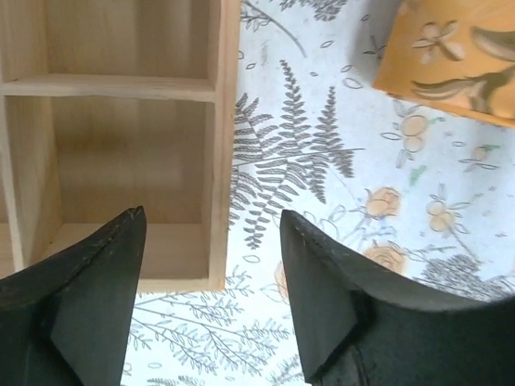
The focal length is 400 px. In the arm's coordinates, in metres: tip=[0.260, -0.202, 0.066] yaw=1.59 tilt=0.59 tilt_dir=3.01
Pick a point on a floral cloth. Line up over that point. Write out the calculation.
Floral cloth: pixel (466, 199)
Spot straight below the gripper: (208, 214)
Gap right in the picture ~ 0.149 m
Gap up in the picture ~ -0.019 m (measured in the arm's xy plane; from this camera angle, the point appears above the landing spot)
Picture right, in the arm's axes = (cos(yaw), sin(yaw)) = (cos(1.59), sin(1.59)) = (-0.019, 1.000)
Picture up, in the arm's axes = (-sin(yaw), cos(yaw)) = (-1.000, -0.019)
Move = gap right * picture right + gap up * picture up = 0.149 * (-0.019, 1.000) + (-0.019) * (-1.000, -0.019) = (0.016, 0.149) m
New position = tip + move = (0.260, -0.202) + (0.016, 0.149) = (0.276, -0.053) m
Distance to move = sqrt(0.016**2 + 0.149**2) = 0.150 m
Lined up before the move (within 0.02 m)? 0.150 >= 0.02, so no
